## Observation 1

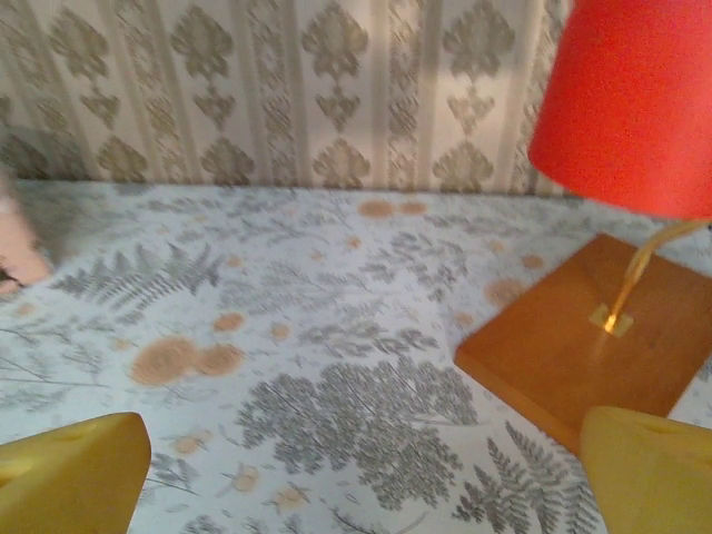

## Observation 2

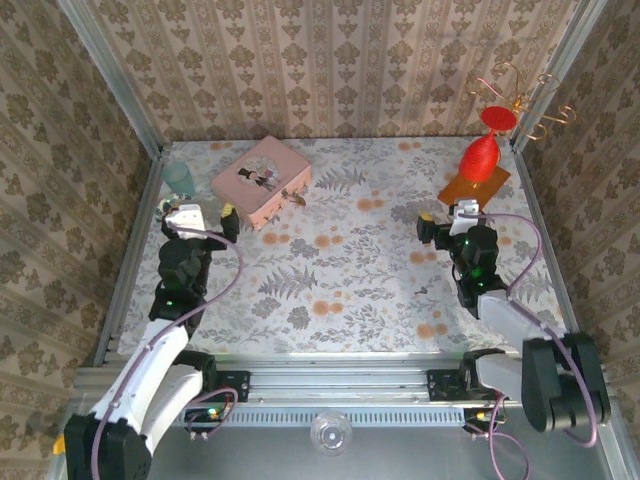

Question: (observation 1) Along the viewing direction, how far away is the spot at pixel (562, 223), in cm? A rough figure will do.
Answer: 45 centimeters

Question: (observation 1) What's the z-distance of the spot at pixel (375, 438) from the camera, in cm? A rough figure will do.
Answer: 27 centimeters

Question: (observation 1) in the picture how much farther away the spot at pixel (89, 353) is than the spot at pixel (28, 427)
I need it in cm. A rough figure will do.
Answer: 5 centimeters

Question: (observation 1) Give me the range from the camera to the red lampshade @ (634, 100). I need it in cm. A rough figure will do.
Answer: 13 centimeters

